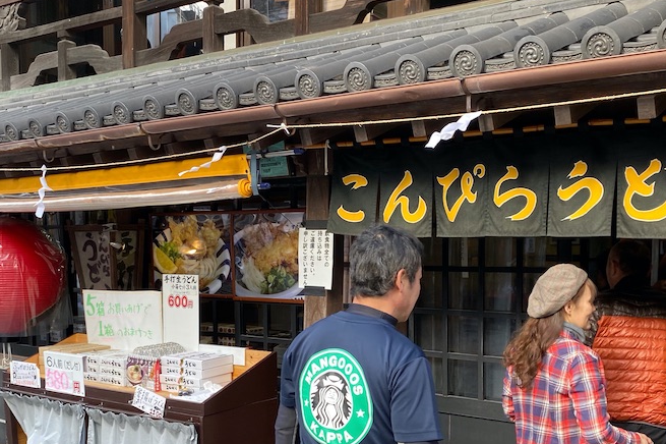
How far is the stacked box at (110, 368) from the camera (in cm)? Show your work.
Endpoints: (111, 349), (111, 384)
True size ~ 32.8 cm
Apparent size = 384 - 349 = 35 px
Focal length ~ 730 px
Distance = focal length * true size / apparent size = 730 * 32.8 / 35 = 684.1 cm
